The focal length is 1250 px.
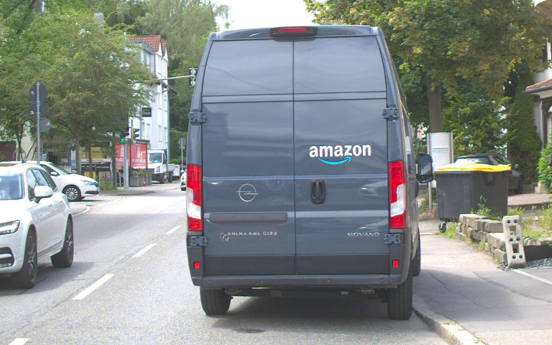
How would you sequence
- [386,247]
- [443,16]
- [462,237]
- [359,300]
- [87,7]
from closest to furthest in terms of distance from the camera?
1. [386,247]
2. [359,300]
3. [462,237]
4. [443,16]
5. [87,7]

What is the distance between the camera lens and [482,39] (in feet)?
91.0

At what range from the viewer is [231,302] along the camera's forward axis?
1168 centimetres

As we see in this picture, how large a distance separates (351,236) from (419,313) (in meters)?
1.12

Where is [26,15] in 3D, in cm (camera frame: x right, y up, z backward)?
(-1283, 800, -6401)

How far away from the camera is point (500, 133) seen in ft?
147

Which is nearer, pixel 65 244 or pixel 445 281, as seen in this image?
pixel 445 281

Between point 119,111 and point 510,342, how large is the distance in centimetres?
4858

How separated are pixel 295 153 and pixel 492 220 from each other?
9.26 metres

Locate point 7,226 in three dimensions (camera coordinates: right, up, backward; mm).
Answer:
(-3134, -624, -14488)

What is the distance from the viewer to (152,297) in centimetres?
1397

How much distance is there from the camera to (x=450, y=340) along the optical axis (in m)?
10.6

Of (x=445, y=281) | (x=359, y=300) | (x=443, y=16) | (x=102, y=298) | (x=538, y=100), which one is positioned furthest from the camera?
(x=538, y=100)

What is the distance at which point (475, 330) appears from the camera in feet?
34.3

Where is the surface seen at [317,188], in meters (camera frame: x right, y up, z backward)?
(0.37, -0.14, -10.90)

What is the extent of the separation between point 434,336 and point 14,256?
5580mm

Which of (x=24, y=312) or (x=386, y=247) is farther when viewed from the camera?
(x=24, y=312)

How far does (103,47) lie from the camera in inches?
2110

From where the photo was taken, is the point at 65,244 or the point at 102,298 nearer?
the point at 102,298

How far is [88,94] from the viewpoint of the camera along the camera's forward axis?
52514 mm

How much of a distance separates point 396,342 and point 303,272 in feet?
3.39

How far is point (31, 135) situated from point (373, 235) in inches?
2247

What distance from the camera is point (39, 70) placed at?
5620cm
